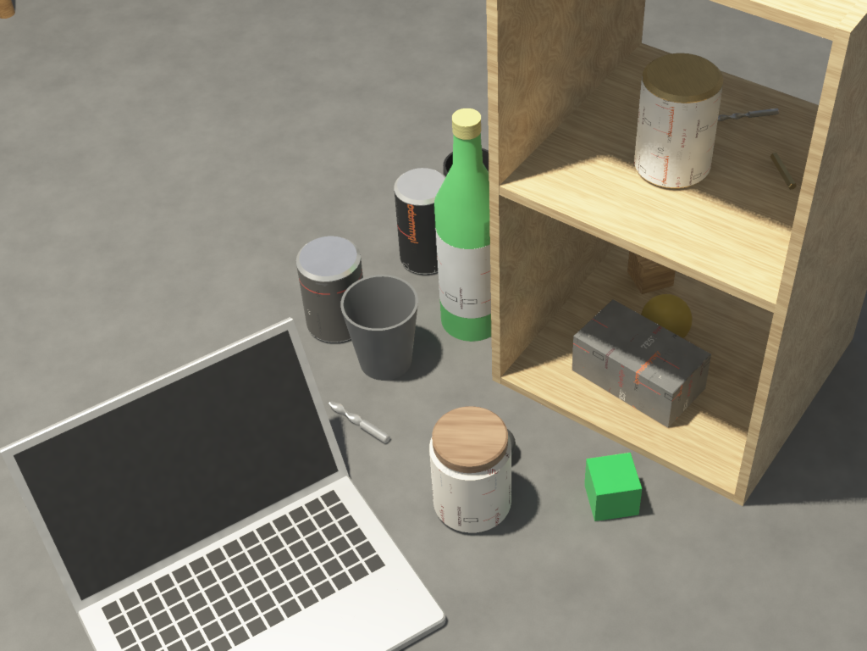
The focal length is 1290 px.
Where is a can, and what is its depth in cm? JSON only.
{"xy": [417, 219], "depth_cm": 153.2}
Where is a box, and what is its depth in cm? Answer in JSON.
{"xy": [640, 362], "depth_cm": 139.8}
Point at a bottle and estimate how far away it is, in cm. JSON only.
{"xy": [465, 235], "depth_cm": 140.0}
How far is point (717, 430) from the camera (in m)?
1.41
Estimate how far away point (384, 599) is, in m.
1.28
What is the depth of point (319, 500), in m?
1.36
